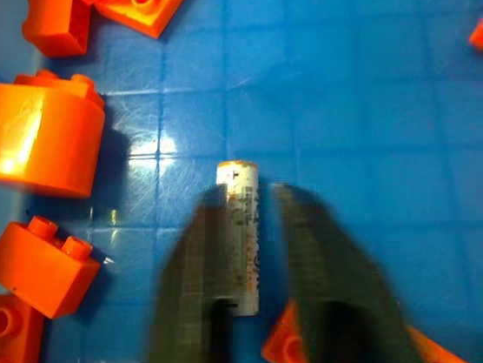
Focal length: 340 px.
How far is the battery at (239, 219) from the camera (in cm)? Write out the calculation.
True span ≈ 4.6 cm
Edges: (236, 160), (246, 316)
Span in pixels = √((246 - 236)² + (316 - 160)²) = 156 px
Distance from the camera = focal length · true span / span in pixels = 340 · 4.6 / 156 = 10.0 cm
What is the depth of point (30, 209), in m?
0.128
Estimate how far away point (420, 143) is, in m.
0.120
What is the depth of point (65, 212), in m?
0.126
